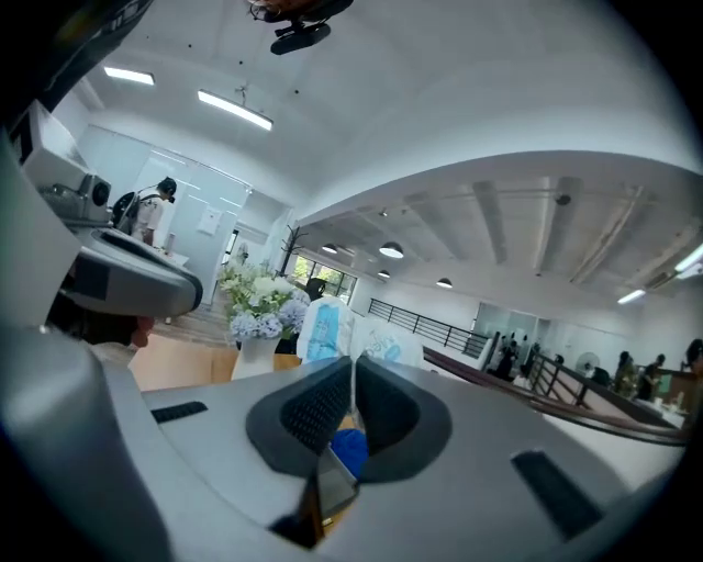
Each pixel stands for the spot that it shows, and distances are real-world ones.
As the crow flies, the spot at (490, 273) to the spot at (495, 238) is 1.85 m.
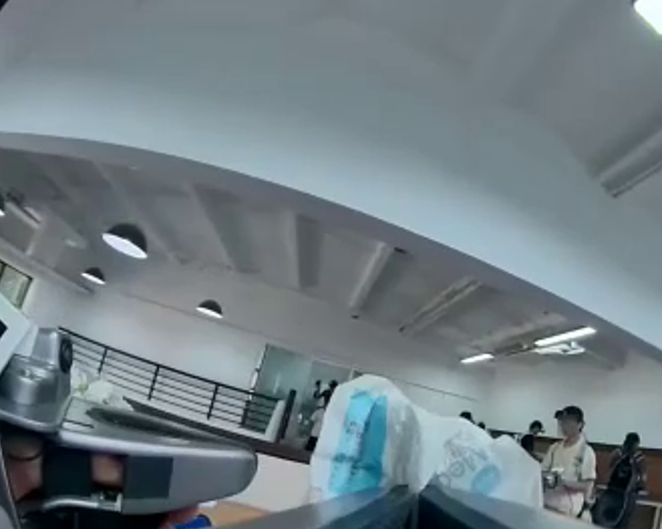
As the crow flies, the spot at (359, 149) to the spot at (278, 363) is 5.84 m.
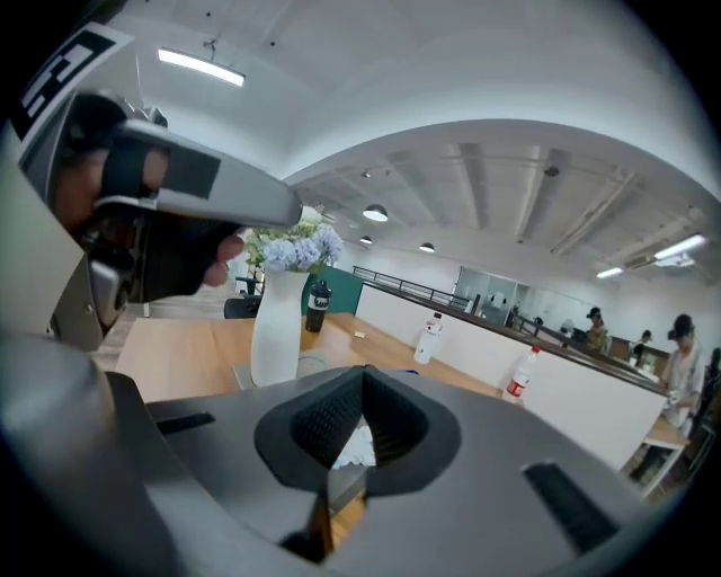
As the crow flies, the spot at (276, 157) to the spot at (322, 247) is 3.63 m.
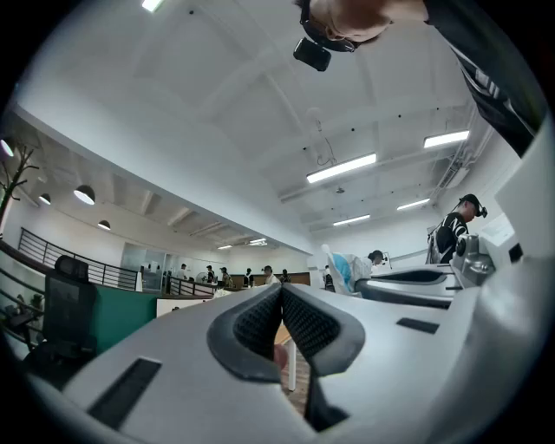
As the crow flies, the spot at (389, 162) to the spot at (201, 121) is 3.98 m.
